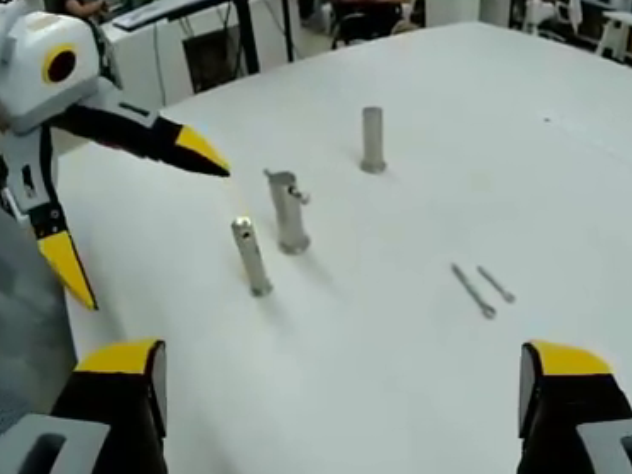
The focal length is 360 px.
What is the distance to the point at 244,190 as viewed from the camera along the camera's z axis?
35.5 centimetres

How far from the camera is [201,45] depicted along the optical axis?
5.875 ft

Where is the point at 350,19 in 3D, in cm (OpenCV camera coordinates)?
(21.5, -137.5, 200.4)

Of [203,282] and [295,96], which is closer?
[203,282]

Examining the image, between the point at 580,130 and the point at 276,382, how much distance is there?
0.477 meters

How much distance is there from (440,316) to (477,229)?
0.095 m

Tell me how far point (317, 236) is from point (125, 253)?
17.7cm

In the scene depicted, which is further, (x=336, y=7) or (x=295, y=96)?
(x=336, y=7)

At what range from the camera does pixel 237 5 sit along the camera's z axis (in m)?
0.754

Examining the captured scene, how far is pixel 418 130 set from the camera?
1.352ft

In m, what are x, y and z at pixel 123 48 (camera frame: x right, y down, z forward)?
(-1.100, -1.016, 1.624)

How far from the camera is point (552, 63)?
595 millimetres

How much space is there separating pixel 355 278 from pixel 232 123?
316 mm

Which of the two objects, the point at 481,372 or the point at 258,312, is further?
the point at 258,312

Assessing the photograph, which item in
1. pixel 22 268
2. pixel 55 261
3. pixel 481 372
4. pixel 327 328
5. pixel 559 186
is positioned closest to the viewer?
pixel 55 261

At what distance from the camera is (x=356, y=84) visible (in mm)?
543

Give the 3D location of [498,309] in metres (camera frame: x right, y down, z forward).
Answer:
(0.123, 0.053, 0.223)

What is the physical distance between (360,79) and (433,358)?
485 mm

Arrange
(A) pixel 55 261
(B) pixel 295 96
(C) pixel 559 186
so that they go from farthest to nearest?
1. (B) pixel 295 96
2. (C) pixel 559 186
3. (A) pixel 55 261

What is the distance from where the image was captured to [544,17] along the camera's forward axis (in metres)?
2.966

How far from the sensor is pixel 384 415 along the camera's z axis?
185 mm

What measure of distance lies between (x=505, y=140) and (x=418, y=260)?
22.5 cm

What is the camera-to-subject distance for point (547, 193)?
0.301 meters
